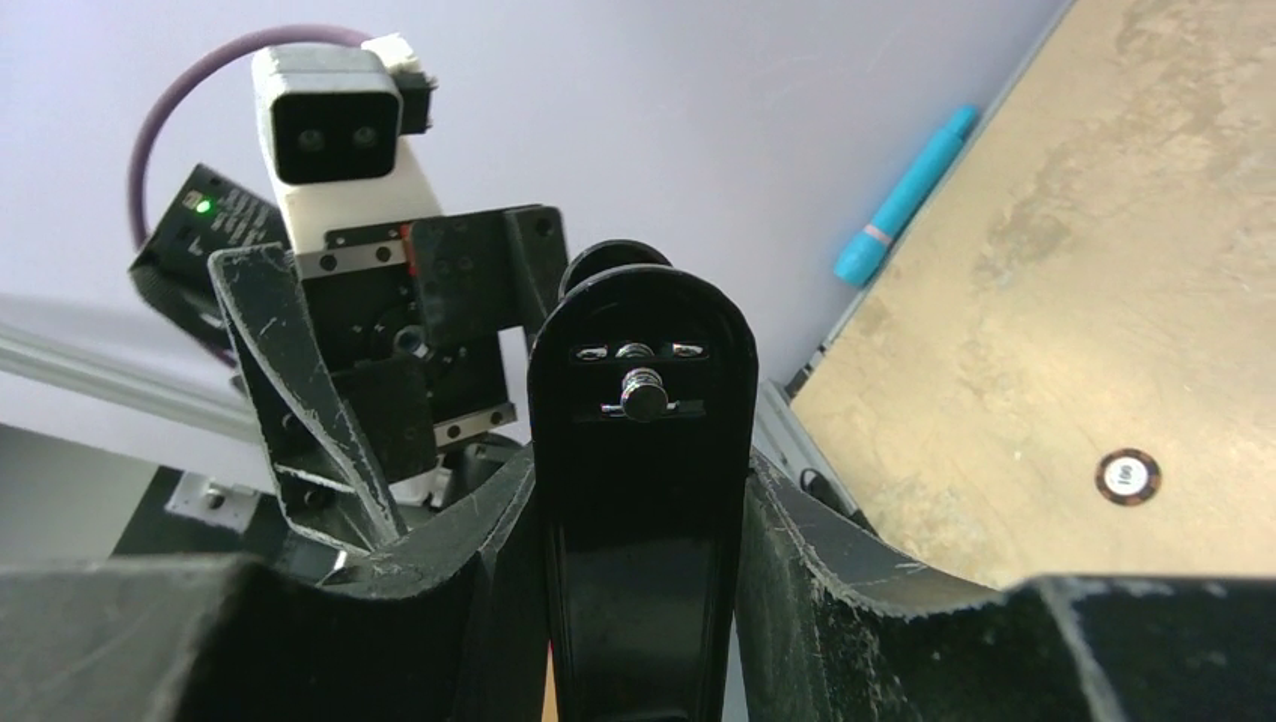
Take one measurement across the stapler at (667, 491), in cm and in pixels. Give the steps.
Actual span ~ 3.5 cm
Opposite edges: (537, 491), (742, 491)
Span in pixels = 742 - 537 = 205 px
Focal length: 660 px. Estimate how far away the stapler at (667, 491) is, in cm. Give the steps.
Depth = focal length * actual span / span in pixels = 660 * 3.5 / 205 = 11.3 cm
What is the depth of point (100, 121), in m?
0.59
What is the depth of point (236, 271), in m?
0.21
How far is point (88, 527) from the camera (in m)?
2.73
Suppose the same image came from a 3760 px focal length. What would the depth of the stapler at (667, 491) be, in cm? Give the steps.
Depth = focal length * actual span / span in pixels = 3760 * 3.5 / 205 = 64.2 cm
